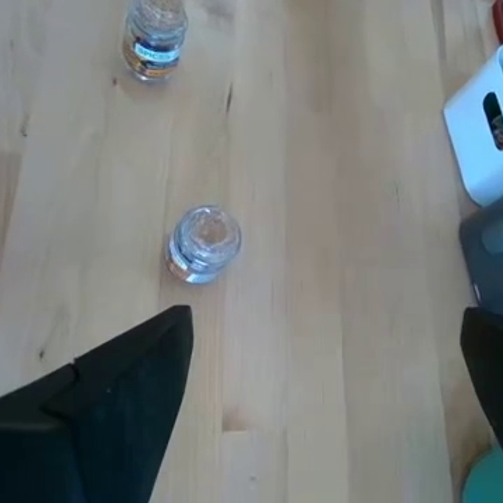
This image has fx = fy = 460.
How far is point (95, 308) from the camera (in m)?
0.287
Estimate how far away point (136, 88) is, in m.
0.343
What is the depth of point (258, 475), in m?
0.298
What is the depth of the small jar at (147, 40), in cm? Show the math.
True size ≈ 4.4 cm
Opposite edges: (123, 40), (184, 40)
Size in the image = 184 - 123 = 61 px
Depth = focal length × true size / size in the image = 460 × 4.4 / 61 = 33.2 cm
